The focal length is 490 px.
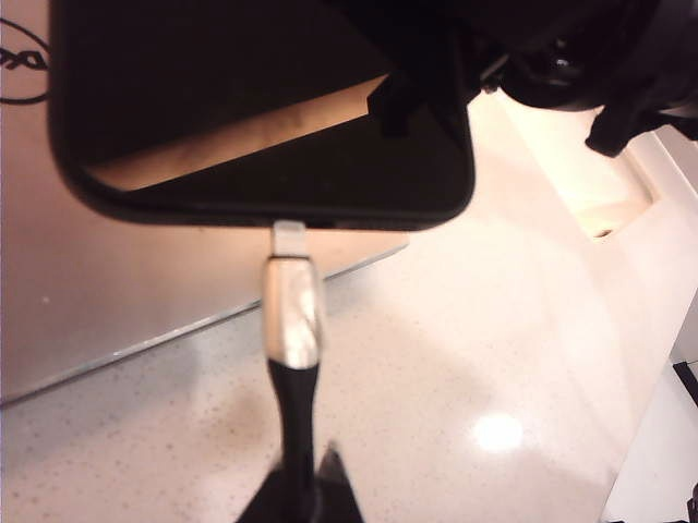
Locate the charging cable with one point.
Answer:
(292, 371)

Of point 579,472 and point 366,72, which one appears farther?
point 579,472

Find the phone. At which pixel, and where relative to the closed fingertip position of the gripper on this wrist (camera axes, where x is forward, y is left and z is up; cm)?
(261, 108), offset (-1.0, 0.7, 6.4)

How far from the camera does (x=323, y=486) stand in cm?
8.2

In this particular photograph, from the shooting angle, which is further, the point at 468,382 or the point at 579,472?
the point at 579,472

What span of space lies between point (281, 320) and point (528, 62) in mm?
96

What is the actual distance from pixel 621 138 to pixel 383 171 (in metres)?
0.090

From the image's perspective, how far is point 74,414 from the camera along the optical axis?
0.155 metres

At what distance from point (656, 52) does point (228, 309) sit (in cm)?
15.4

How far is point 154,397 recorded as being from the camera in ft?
0.567

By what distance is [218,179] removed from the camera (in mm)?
79

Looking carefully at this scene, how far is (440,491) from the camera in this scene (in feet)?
0.766

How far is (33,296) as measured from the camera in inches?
5.69

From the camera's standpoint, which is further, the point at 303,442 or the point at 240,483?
the point at 240,483

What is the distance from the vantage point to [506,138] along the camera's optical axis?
510 mm

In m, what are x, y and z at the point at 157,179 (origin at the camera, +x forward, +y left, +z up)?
(0.074, 0.030, 0.013)

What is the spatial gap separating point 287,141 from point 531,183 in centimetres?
45.1

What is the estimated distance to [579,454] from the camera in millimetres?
321

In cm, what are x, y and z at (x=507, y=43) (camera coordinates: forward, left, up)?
(11.4, -3.4, 5.1)
